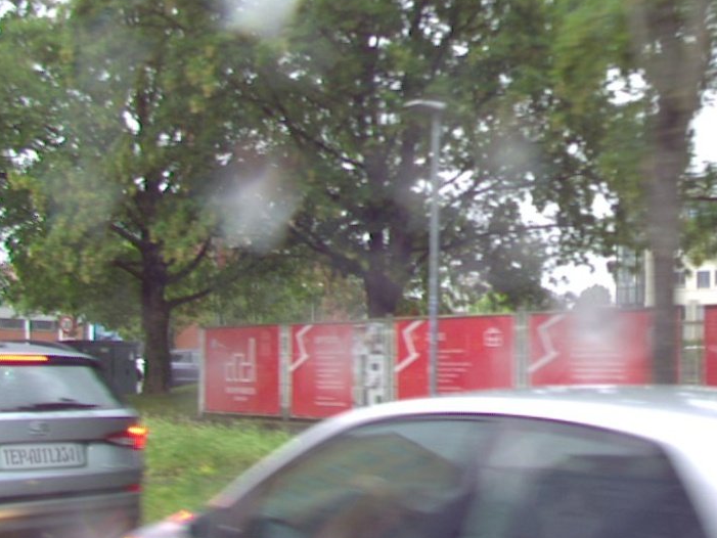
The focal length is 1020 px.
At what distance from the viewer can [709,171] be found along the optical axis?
1253 centimetres

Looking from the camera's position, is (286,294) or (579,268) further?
(286,294)

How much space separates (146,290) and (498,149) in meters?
9.22

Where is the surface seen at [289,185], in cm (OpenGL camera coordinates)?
(-94, 117, -1554)

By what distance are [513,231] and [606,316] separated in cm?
883

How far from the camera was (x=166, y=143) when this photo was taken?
18.8 m

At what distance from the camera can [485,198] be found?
2375 cm

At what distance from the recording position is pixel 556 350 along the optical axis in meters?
12.3

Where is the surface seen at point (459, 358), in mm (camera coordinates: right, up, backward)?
(1383, -1163, -13606)

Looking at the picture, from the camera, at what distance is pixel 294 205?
1603cm

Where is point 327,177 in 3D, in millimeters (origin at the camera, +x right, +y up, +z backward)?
(-396, 1317, -15717)

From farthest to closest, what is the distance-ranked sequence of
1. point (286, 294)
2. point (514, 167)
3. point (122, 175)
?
point (286, 294)
point (514, 167)
point (122, 175)

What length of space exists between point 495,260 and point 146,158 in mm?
8487

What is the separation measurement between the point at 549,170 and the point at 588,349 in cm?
1078

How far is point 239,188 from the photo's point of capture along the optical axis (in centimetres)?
1653

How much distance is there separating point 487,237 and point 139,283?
9807 mm

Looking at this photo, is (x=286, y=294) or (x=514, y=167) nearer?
(x=514, y=167)

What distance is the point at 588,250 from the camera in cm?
2301

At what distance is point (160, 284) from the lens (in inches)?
1033

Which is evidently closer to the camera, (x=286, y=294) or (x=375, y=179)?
(x=375, y=179)

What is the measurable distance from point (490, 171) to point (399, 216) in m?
2.68

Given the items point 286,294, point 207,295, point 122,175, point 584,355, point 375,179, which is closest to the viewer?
point 584,355

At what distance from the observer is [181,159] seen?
17623 mm
